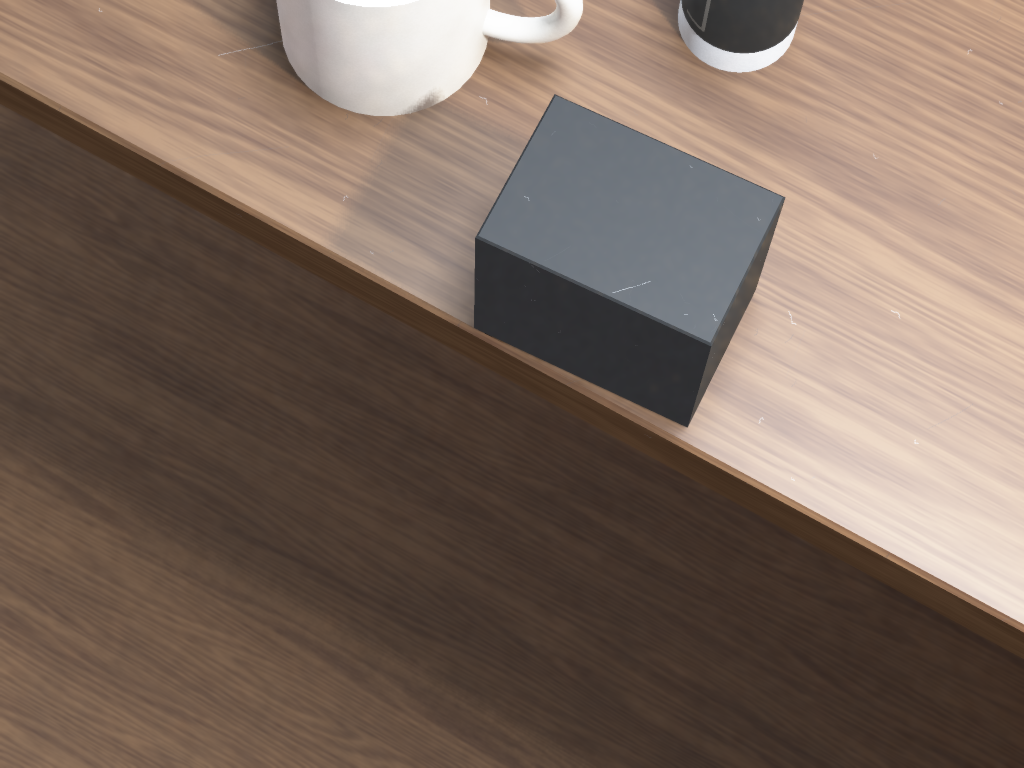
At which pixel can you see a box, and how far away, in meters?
[621, 259], 0.725 meters

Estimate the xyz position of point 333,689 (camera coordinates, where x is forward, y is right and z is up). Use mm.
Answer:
(1459, -121, -207)

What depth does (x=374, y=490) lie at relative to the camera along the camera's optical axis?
1.510m

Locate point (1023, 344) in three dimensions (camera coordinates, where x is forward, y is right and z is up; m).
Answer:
(0.806, 0.191, 0.015)

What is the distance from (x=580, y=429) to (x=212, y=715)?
0.325 m

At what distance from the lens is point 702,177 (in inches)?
29.00

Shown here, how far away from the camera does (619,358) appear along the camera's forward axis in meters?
0.762

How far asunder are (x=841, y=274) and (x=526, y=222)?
0.148 metres

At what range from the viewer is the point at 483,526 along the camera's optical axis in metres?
1.503

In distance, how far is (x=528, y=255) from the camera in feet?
2.378

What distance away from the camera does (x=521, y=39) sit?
82.3 centimetres

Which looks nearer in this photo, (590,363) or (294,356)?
(590,363)

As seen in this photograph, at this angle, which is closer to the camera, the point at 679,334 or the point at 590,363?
the point at 679,334

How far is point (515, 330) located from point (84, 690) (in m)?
0.765

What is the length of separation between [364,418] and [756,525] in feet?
0.940

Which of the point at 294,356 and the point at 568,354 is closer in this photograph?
the point at 568,354

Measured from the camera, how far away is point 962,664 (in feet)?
4.839

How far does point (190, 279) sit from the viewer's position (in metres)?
1.564
